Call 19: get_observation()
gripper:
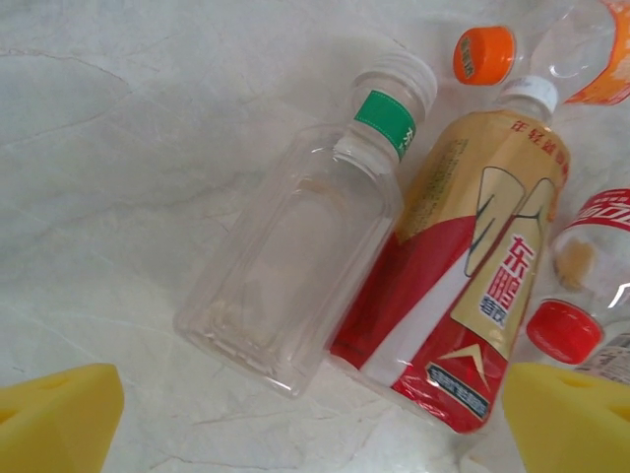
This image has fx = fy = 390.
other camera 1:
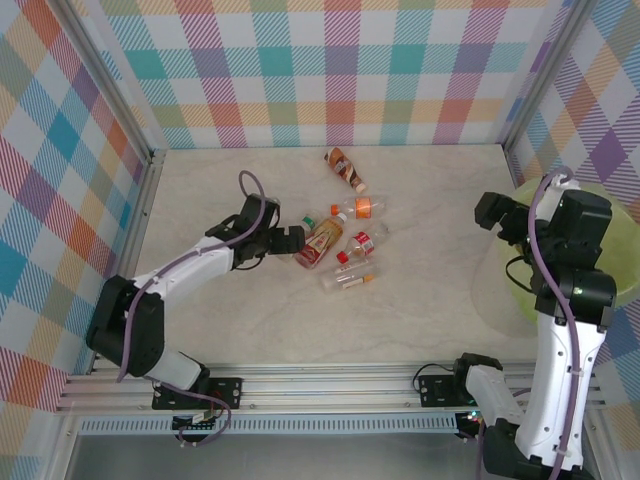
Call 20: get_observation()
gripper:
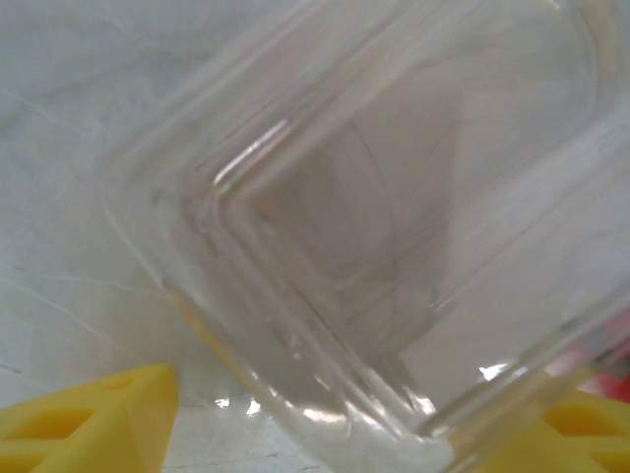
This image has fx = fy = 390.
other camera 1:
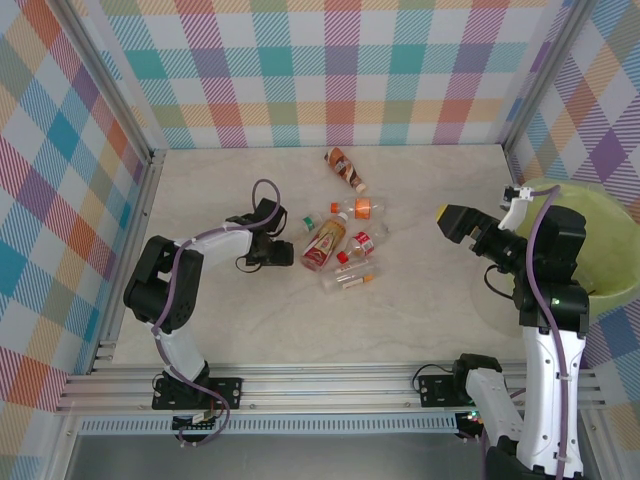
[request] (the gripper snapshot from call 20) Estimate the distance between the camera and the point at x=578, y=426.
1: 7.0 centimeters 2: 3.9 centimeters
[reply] 1
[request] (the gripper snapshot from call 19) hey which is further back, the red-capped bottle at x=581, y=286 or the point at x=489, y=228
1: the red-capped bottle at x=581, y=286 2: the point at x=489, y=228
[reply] 1
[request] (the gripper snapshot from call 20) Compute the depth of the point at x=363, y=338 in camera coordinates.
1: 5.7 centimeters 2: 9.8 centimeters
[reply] 2
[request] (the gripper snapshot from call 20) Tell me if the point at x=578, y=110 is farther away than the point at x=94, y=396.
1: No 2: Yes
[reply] 2
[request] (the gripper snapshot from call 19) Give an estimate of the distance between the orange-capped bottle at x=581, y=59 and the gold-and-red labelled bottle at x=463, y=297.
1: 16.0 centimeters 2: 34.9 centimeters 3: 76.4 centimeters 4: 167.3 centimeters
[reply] 1
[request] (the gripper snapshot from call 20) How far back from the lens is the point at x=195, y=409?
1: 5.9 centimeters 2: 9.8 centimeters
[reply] 2
